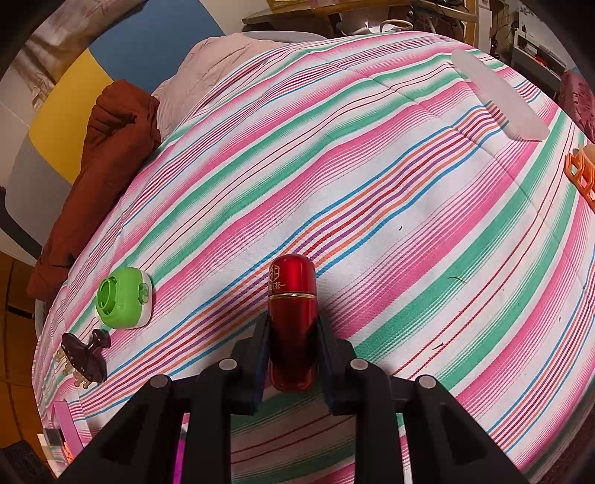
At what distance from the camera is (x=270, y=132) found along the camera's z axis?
0.188 m

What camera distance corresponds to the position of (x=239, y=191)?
175 mm

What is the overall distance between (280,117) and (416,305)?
199mm

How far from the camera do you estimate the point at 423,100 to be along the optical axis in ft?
0.496

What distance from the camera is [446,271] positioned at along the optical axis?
0.109 m

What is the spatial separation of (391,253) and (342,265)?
3.0cm

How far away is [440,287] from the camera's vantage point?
0.352ft

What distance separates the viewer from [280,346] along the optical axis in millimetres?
104

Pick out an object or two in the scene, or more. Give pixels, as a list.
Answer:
- gold band (293, 295)

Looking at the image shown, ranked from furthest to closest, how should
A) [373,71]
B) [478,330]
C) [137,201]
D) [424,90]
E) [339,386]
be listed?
[137,201] > [373,71] > [424,90] > [478,330] > [339,386]

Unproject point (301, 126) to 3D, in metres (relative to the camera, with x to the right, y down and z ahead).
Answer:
(0.007, -0.120, 0.180)

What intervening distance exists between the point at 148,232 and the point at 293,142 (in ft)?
0.541

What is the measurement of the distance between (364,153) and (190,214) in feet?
0.501

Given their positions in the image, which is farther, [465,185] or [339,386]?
[465,185]

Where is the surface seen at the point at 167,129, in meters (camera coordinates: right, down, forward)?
(-0.239, -0.251, 0.338)

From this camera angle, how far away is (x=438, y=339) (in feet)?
0.325

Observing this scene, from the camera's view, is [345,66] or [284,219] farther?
[345,66]

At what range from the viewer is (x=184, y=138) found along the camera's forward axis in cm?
23.4
